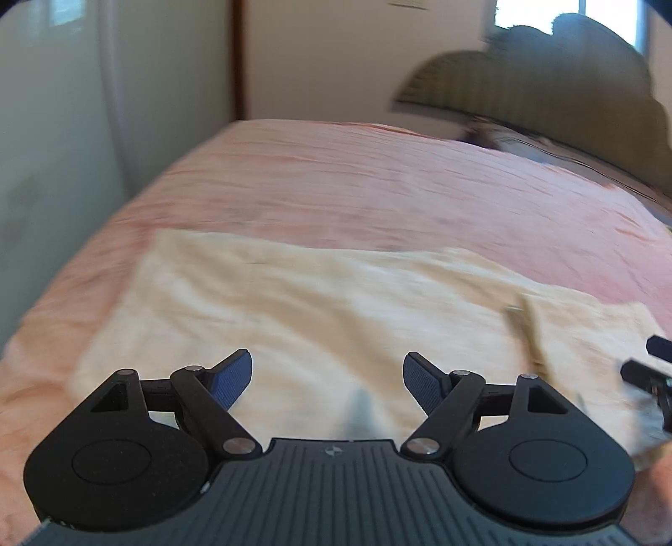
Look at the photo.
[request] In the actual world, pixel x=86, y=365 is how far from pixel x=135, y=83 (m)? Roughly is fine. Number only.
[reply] 0.94
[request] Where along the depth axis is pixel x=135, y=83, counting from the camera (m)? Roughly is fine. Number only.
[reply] 0.66
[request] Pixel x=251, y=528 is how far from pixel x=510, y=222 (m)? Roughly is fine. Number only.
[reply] 0.49
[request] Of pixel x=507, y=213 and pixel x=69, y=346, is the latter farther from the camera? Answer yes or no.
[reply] No
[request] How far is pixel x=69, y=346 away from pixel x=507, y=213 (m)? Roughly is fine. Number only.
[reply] 0.59
